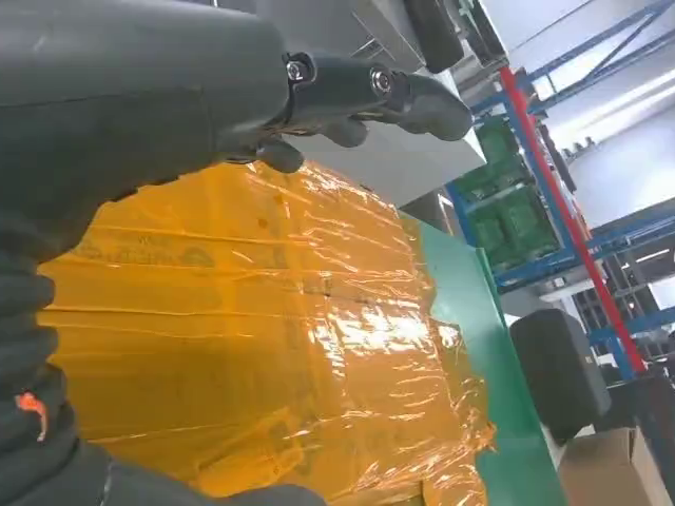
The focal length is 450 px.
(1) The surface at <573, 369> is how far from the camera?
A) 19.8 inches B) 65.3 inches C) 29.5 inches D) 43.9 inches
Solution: C)
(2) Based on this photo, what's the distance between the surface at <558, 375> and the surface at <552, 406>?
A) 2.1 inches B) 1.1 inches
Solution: A)
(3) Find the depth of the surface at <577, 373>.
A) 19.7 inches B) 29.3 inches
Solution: B)
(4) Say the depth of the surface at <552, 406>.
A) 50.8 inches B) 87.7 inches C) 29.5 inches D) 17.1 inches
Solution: C)
